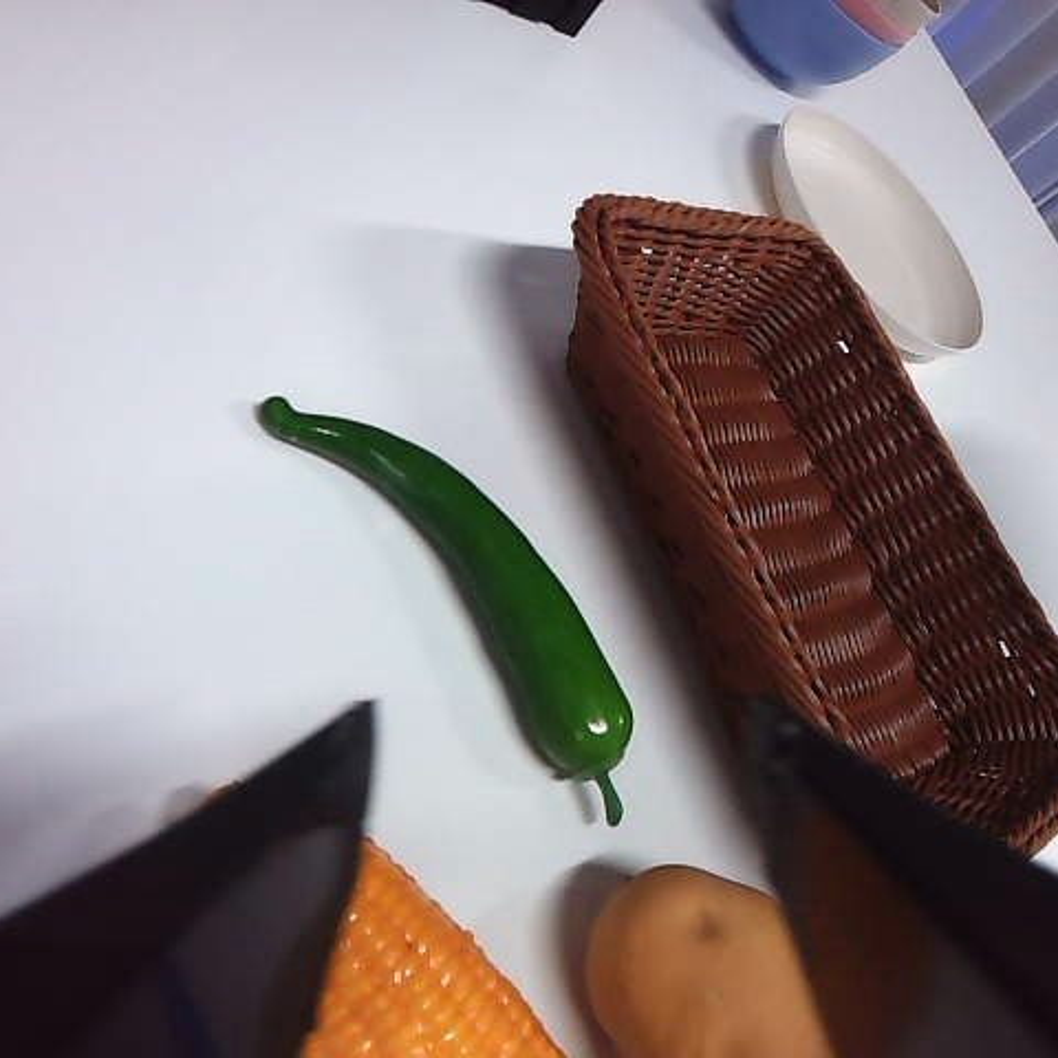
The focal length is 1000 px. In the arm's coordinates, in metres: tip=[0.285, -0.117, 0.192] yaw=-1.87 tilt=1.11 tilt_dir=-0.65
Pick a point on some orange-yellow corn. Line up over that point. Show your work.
Orange-yellow corn: pixel (417, 990)
Going straight down, the gripper lands at: (153, 1021)
Offset right in the image ≈ 0.044 m
Offset up in the image ≈ 0.002 m
Image right, in the arm's axes = (cos(yaw), sin(yaw)) = (cos(-1.87), sin(-1.87)) = (-0.295, -0.956)
Image up, in the arm's axes = (-sin(yaw), cos(yaw)) = (0.956, -0.295)
Move = offset right × image right + offset up × image up = 0.044 × (-0.295, -0.956) + 0.002 × (0.956, -0.295) = (-0.011, -0.043) m
Target = tip + move = (0.285, -0.117) + (-0.011, -0.043) = (0.274, -0.160) m
Distance to move = √((-0.011)² + (-0.043)²) = 0.044 m
Lined up before moving (within 0.02 m)? 0.044 ≥ 0.02, so no
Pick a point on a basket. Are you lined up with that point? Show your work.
Basket: pixel (851, 589)
Going straight down, the gripper lands at: (153, 1021)
Offset right in the image ≈ 0.267 m
Offset up in the image ≈ 0.208 m
Image right, in the arm's axes = (cos(yaw), sin(yaw)) = (cos(-1.87), sin(-1.87)) = (-0.295, -0.956)
Image up, in the arm's axes = (-sin(yaw), cos(yaw)) = (0.956, -0.295)
Move = offset right × image right + offset up × image up = 0.267 × (-0.295, -0.956) + 0.208 × (0.956, -0.295) = (0.120, -0.317) m
Target = tip + move = (0.285, -0.117) + (0.120, -0.317) = (0.405, -0.434) m
Distance to move = √(0.120² + (-0.317)²) = 0.339 m
Lined up (within 0.02 m)? 0.339 ≥ 0.02, so no
